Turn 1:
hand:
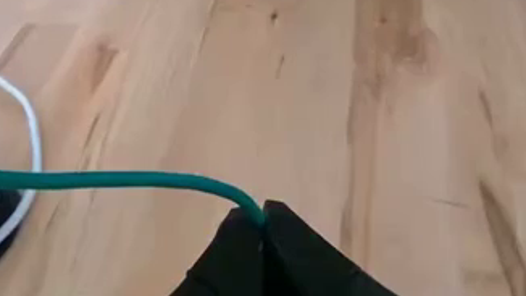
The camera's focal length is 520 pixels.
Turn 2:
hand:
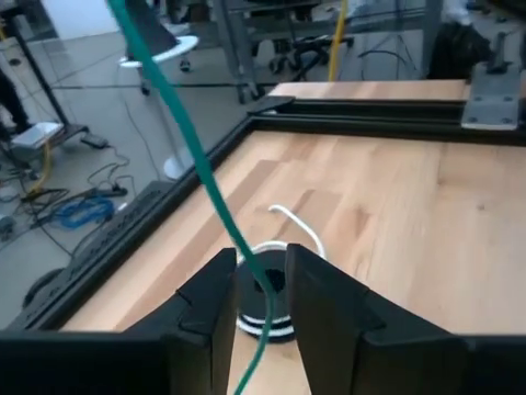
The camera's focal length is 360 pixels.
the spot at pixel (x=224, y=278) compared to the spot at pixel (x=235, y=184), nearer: the spot at pixel (x=224, y=278)
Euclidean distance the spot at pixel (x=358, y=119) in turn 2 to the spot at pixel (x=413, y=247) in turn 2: 22.1 cm
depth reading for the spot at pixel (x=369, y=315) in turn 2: 6.5 cm
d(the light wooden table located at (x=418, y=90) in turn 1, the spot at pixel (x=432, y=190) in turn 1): 6.2 cm
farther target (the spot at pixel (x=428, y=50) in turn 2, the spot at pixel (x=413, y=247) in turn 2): the spot at pixel (x=428, y=50) in turn 2
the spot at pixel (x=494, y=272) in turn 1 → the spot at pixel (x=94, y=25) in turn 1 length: 26.8 cm
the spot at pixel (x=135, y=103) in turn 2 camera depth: 312.6 cm
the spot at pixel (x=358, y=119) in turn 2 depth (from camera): 48.9 cm
